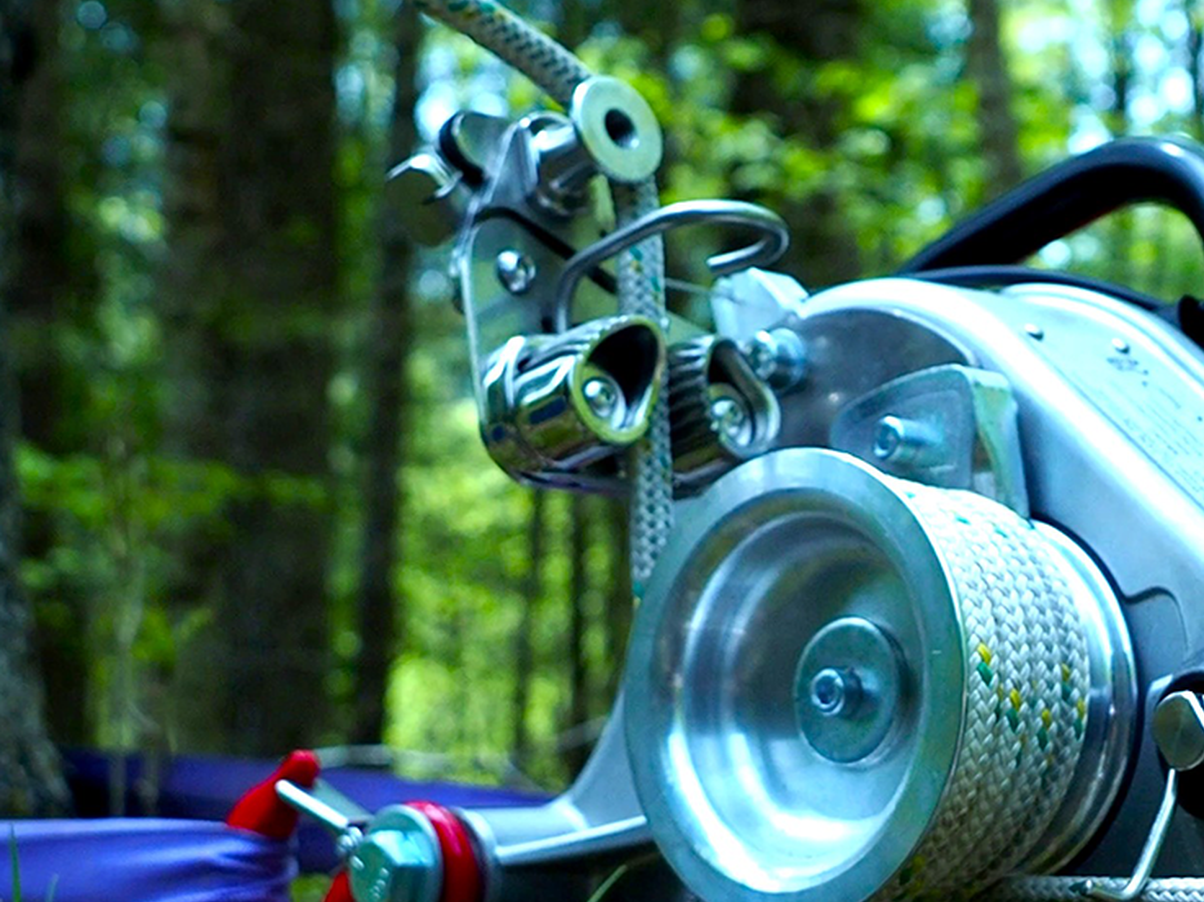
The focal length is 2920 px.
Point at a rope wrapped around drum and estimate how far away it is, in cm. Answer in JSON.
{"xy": [873, 695], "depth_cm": 65.8}
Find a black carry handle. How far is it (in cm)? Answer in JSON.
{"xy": [1170, 188], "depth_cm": 75.7}
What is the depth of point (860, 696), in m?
0.660
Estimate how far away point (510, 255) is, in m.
0.756
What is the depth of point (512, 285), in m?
0.756
